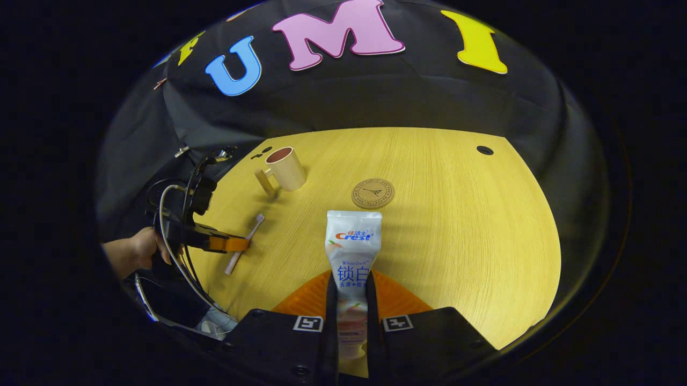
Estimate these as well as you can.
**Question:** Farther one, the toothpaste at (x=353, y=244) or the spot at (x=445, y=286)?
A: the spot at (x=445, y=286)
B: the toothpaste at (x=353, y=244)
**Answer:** A

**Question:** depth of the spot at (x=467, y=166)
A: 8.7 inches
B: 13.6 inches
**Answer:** B

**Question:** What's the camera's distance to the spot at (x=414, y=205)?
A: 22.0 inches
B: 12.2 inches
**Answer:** B

